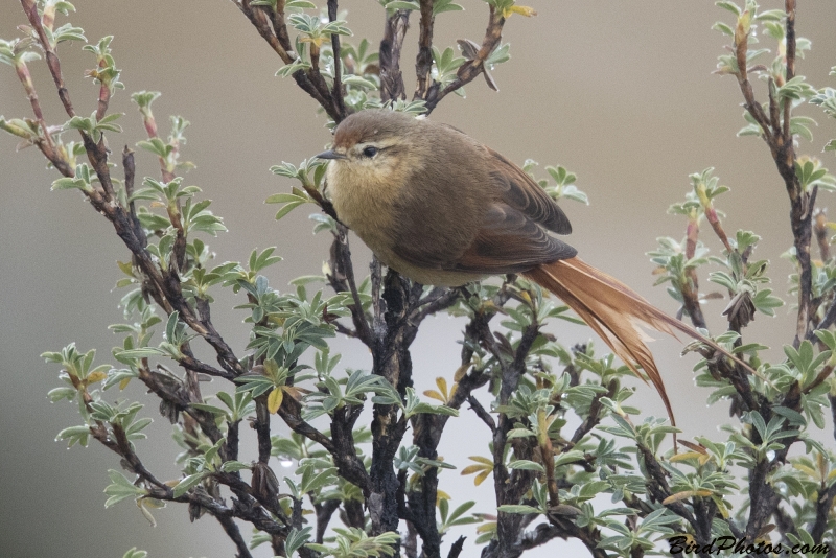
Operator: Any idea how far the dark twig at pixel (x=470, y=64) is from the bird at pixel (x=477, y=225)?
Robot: 6.4 centimetres.
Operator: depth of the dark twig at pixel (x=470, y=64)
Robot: 38.1 centimetres.
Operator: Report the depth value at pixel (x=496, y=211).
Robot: 42.9 centimetres.
